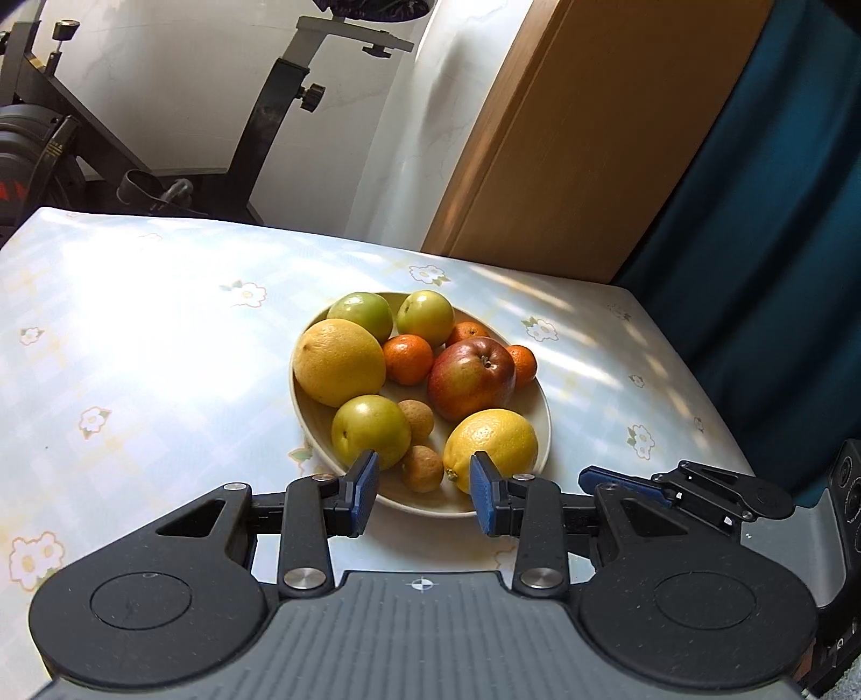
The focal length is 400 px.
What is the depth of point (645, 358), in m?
0.483
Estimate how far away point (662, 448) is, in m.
0.369
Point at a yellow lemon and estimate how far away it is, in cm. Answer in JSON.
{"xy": [503, 433], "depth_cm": 23.3}
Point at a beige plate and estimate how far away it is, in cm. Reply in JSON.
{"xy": [446, 502], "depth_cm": 24.7}
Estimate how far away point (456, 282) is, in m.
0.439
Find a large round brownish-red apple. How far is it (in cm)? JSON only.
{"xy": [471, 377], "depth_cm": 26.1}
